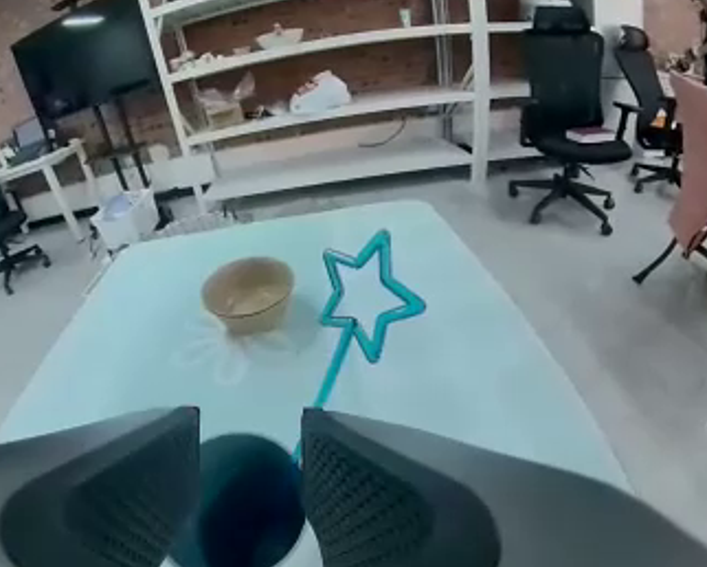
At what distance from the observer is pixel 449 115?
2491 mm

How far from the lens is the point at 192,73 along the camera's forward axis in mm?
1575

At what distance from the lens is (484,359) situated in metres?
0.354

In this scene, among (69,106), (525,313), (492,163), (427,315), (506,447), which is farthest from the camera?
(492,163)

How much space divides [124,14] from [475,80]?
2279mm

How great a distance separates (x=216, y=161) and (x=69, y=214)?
4.350 feet

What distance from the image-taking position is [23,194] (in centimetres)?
218.5

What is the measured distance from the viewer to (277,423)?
0.971ft

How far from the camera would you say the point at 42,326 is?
131.3 centimetres

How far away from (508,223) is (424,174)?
850 mm

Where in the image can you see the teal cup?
(236,526)

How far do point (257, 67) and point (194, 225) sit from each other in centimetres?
159.0

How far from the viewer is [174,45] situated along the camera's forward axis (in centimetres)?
180.8

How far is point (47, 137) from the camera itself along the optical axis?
1.772 m

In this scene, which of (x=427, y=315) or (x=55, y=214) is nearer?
(x=427, y=315)

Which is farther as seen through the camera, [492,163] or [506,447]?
[492,163]

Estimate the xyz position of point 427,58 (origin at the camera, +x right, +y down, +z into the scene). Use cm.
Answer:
(64.0, -165.1, 224.4)

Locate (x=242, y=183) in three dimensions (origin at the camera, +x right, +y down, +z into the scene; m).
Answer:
(-0.759, -0.709, 2.170)
